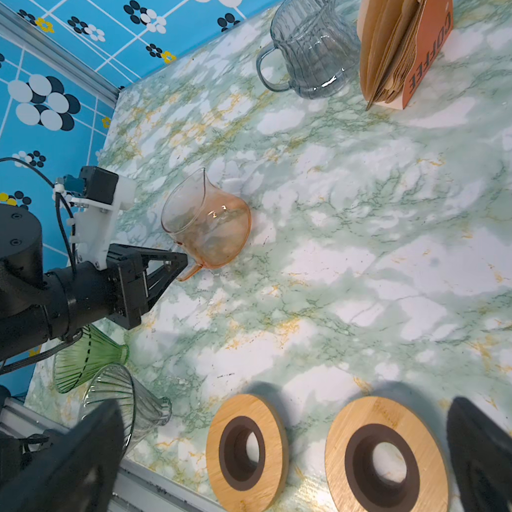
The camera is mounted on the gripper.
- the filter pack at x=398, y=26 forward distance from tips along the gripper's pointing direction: 31.5 centimeters
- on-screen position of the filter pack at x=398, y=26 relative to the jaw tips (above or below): above
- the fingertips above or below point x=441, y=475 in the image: above
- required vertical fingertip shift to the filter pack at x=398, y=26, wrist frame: up: 10.7 centimeters
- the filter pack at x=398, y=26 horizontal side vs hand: right
